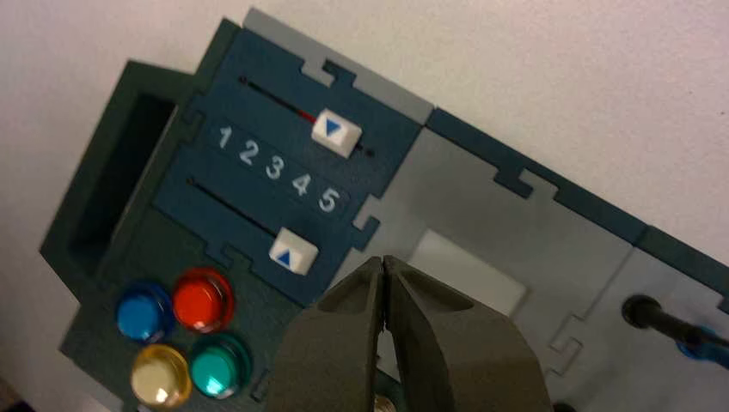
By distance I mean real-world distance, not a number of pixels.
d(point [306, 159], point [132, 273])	4.4 inches
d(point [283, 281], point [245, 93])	3.6 inches
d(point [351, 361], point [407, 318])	1.4 inches
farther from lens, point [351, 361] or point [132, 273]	point [132, 273]
